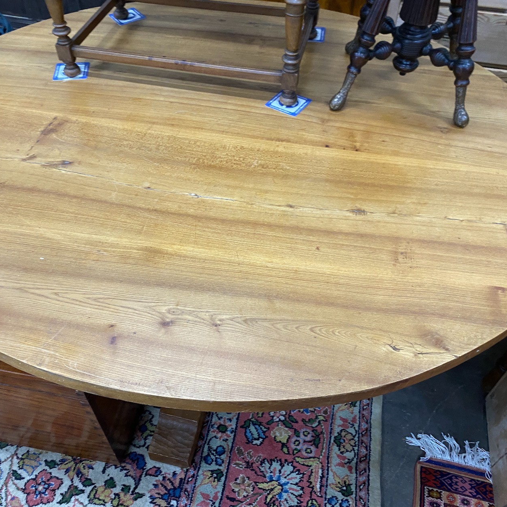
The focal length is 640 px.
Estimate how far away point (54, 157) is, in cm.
138.3
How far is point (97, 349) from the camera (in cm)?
107.9
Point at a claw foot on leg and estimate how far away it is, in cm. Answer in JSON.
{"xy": [460, 108], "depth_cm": 147.0}
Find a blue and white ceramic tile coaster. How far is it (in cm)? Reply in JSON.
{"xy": [288, 108], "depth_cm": 153.1}
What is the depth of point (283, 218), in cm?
126.6
